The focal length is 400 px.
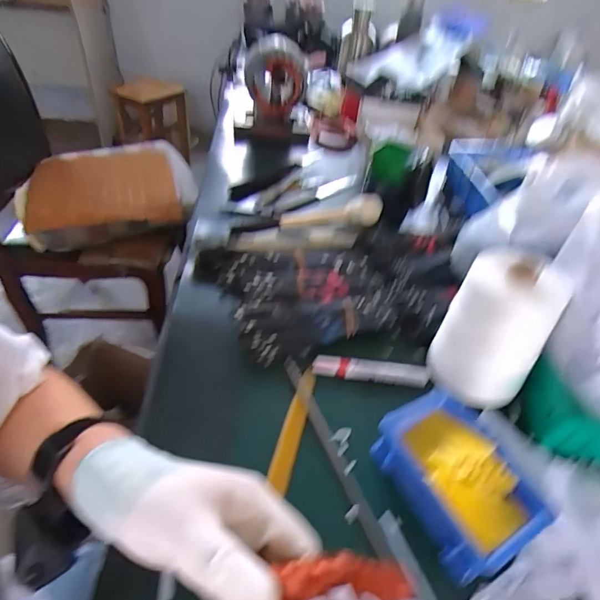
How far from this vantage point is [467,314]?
46.8cm

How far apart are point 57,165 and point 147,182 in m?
0.276

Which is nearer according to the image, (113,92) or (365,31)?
(365,31)

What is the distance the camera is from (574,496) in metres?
0.405

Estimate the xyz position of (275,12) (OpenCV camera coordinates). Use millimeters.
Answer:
(-138, -1611, 2242)

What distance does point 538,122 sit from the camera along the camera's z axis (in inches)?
35.75

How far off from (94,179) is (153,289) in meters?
0.354

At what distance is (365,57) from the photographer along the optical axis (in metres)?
1.263

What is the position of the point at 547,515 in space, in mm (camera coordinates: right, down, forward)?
(219, 190, 353)

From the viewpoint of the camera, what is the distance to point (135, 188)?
1.109 m

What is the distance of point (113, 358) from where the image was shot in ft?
2.879

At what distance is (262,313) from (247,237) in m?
0.173

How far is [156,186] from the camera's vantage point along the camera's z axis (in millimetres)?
1143

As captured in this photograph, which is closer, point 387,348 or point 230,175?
point 387,348

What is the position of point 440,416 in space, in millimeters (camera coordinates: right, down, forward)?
(153, 127, 437)

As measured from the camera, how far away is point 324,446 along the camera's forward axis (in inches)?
17.14

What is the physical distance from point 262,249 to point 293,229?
0.087m

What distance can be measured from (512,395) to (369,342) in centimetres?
18.0

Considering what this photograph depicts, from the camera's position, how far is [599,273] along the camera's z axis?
384 millimetres

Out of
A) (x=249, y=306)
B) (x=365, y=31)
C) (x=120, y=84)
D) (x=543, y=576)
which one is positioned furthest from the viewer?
(x=120, y=84)

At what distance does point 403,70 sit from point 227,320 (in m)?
1.161

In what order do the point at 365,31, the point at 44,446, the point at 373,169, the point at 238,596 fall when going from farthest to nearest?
the point at 365,31 > the point at 373,169 > the point at 44,446 > the point at 238,596
